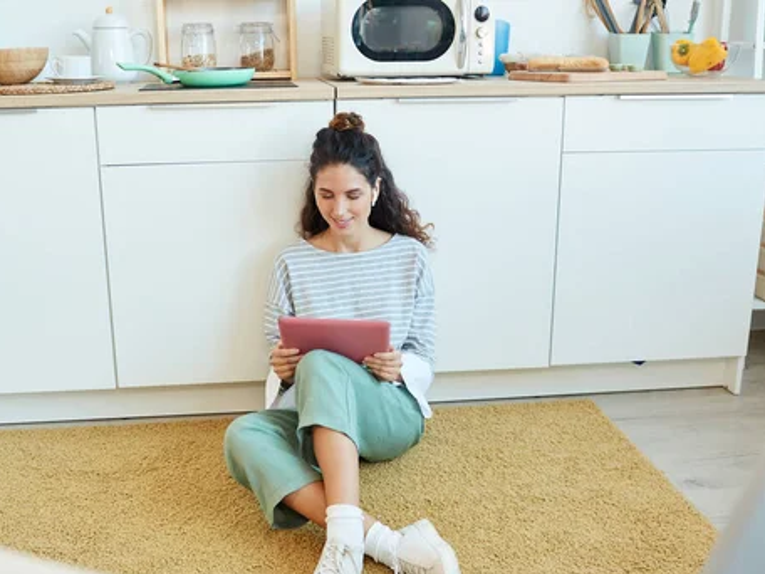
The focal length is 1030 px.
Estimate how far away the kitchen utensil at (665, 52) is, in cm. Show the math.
Edge pixels: (650, 37), (693, 37)
Real span ≈ 11.4 cm
Apparent span = 693 - 650 = 43 px
Depth = focal length · real span / apparent span = 1030 · 11.4 / 43 = 273.1 cm
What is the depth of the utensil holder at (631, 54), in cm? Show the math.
Edge pixels: (607, 51), (649, 51)
Real span ≈ 11.3 cm
Apparent span = 649 - 607 = 42 px
Depth = focal length · real span / apparent span = 1030 · 11.3 / 42 = 277.1 cm
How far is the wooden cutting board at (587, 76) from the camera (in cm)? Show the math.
Edge pixels: (507, 76), (668, 76)
Real span ≈ 39.0 cm
Apparent span = 668 - 507 = 161 px
Depth = focal length · real span / apparent span = 1030 · 39.0 / 161 = 249.5 cm
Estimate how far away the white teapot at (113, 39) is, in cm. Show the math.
Edge pixels: (95, 19), (139, 77)
Real span ≈ 18.9 cm
Apparent span = √((139 - 95)² + (77 - 19)²) = 73 px
Depth = focal length · real span / apparent span = 1030 · 18.9 / 73 = 266.7 cm
